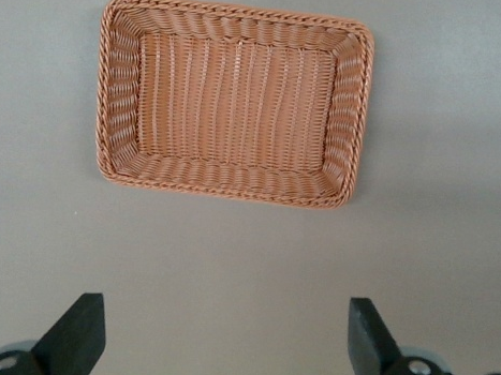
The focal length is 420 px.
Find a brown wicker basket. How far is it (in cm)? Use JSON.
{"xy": [226, 100], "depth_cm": 59.2}
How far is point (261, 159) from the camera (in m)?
0.608
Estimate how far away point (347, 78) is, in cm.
55.3
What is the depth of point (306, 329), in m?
0.656
